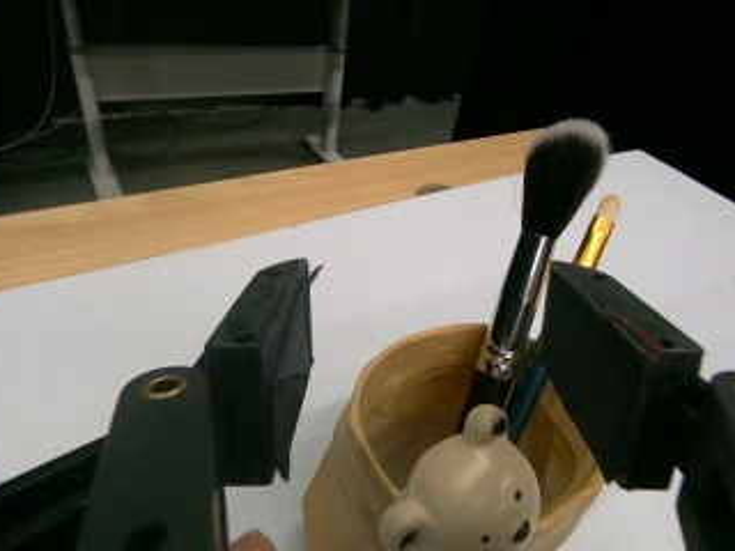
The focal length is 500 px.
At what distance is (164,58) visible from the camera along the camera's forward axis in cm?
143.5

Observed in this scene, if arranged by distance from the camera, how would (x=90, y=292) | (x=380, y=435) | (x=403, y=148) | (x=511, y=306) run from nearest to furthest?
(x=511, y=306) < (x=380, y=435) < (x=90, y=292) < (x=403, y=148)

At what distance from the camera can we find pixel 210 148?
180.6 cm

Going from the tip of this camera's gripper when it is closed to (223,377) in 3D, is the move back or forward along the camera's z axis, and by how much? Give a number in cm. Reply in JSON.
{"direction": "back", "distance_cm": 3.9}

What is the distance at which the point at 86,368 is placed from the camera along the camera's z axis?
22.1 centimetres

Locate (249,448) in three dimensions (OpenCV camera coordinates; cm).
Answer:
(-1.8, 2.7, 7.7)

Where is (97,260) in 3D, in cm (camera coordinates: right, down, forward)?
(-16.0, -0.9, 30.0)

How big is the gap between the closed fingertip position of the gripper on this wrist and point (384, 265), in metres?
0.192

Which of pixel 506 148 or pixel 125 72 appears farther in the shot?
pixel 125 72

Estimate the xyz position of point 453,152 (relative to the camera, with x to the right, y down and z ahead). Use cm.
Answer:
(8.5, -12.0, 48.6)

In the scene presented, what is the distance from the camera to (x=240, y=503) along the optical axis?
7.34 inches

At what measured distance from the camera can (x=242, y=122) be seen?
200.7cm

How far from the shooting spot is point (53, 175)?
155.0 cm

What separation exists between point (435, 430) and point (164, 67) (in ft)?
5.088

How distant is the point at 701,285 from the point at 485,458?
32.0cm

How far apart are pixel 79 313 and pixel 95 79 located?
1.399 metres

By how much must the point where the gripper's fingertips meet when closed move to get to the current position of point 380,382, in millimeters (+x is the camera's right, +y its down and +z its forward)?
(-9, 24, 36)

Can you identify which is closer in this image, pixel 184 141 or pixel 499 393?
pixel 499 393

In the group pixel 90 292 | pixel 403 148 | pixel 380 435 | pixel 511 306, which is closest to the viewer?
pixel 511 306

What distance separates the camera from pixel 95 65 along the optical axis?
1.360 m

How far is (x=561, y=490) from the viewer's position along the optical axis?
15.1 cm

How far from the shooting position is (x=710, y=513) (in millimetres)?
63

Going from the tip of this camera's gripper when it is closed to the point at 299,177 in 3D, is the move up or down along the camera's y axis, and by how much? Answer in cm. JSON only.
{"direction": "up", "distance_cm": 8.7}

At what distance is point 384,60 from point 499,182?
1.870 meters

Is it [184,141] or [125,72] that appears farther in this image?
[184,141]

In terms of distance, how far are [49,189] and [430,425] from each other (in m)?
1.661

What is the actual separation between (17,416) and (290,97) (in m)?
2.125
